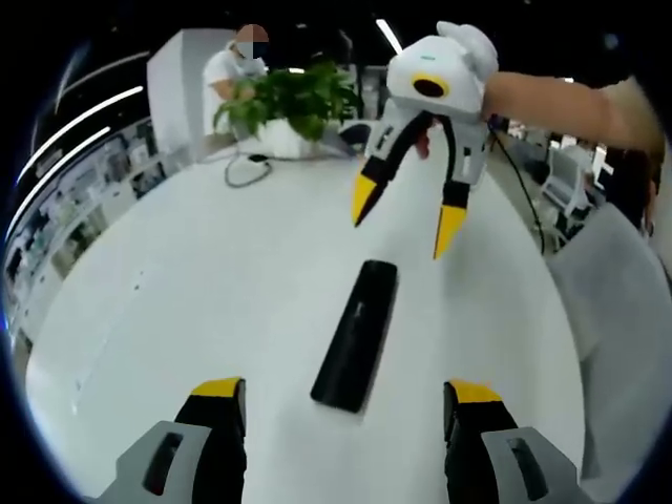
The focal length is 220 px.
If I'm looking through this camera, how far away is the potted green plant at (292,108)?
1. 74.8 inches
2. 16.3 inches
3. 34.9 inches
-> 2
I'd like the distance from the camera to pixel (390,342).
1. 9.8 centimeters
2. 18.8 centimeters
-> 2
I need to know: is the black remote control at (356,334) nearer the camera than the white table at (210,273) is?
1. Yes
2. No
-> 1
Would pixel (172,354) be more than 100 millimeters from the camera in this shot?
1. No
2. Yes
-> 2
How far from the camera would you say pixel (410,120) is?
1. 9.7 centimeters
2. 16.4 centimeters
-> 2
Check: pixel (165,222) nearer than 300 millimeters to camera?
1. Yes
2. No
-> 2
